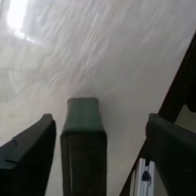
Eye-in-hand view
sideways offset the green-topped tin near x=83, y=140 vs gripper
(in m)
Measured sideways from the fingers, the position of the green-topped tin near x=83, y=140 is 0.009 m left.
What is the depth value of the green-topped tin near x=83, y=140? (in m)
The distance from the camera to the green-topped tin near x=83, y=140 is 0.134 m.
